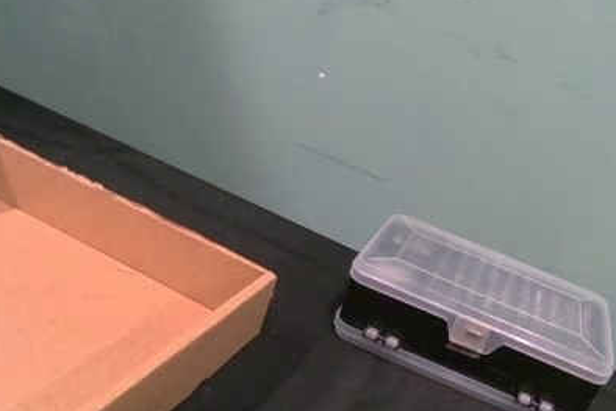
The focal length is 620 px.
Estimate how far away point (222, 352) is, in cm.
30.9
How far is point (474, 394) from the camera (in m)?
0.35
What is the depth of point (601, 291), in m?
0.68
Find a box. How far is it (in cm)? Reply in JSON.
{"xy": [463, 314], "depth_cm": 33.9}
